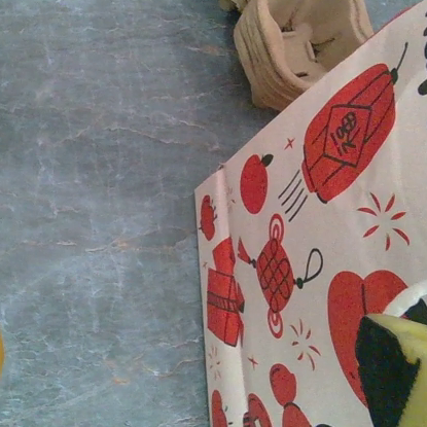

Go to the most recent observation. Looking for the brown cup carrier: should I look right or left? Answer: right
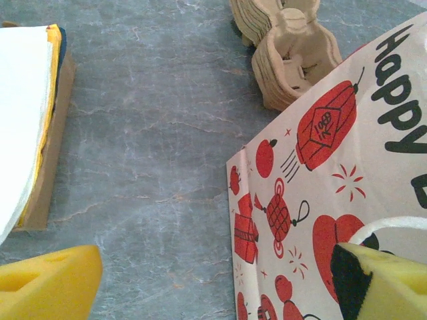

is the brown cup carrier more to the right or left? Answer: right
